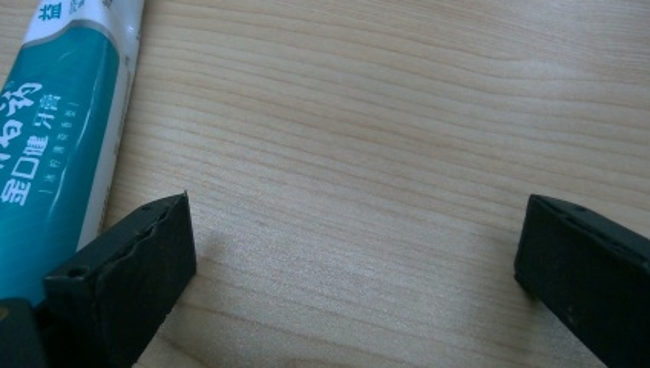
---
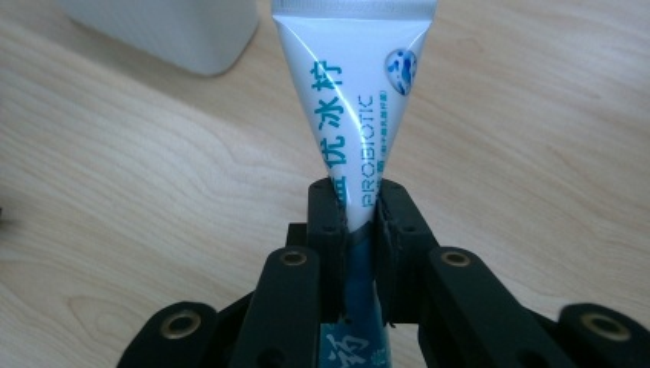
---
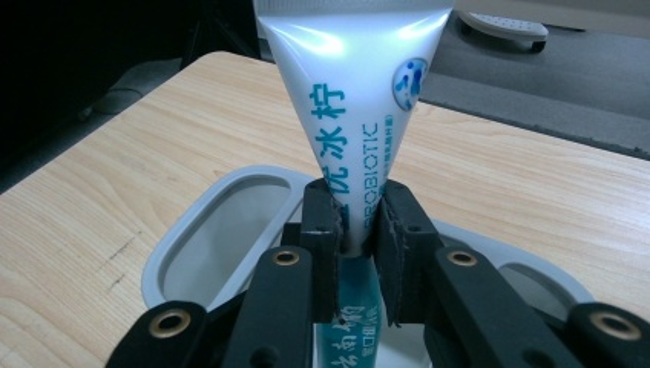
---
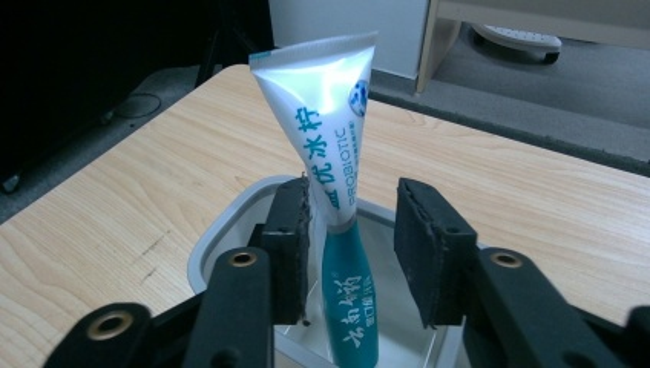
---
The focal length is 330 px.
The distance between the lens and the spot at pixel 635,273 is 0.250 metres.
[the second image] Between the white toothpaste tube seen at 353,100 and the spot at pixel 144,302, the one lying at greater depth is the spot at pixel 144,302.
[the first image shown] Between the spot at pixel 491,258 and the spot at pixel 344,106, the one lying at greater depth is the spot at pixel 344,106.
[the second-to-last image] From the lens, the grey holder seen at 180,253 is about 0.136 metres away.
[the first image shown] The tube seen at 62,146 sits 0.089 metres from the camera.
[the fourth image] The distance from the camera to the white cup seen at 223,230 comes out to 0.164 metres.
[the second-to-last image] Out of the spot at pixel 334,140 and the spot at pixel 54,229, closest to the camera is the spot at pixel 334,140.
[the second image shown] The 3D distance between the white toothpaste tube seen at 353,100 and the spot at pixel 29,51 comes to 0.281 metres.
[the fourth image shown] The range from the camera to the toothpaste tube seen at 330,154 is 0.086 metres.
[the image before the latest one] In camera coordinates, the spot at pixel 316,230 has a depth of 0.076 metres.
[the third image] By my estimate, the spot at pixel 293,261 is 0.070 metres from the camera.
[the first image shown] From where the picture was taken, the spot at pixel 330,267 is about 0.098 metres away.
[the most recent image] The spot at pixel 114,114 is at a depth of 1.469 metres.
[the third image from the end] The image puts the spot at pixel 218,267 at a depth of 0.202 metres.
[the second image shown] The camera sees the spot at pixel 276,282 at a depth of 0.063 metres.
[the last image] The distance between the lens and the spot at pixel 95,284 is 0.265 metres.
